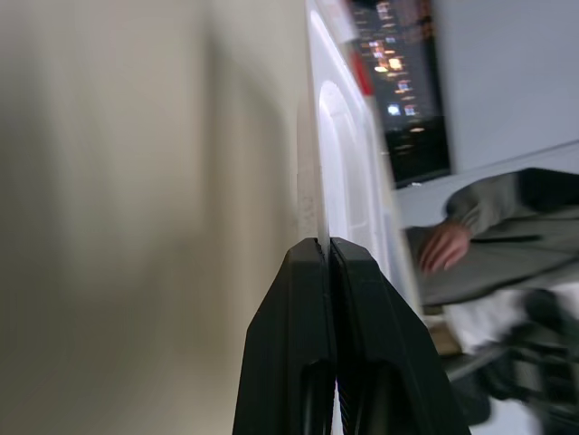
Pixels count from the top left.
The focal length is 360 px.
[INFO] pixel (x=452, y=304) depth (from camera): 93.0cm
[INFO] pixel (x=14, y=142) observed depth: 7.6cm
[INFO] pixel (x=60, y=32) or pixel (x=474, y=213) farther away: pixel (x=474, y=213)
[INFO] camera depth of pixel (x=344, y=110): 20.2cm
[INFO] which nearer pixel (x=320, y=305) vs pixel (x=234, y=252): pixel (x=320, y=305)
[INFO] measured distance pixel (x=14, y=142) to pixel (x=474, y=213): 97.9cm
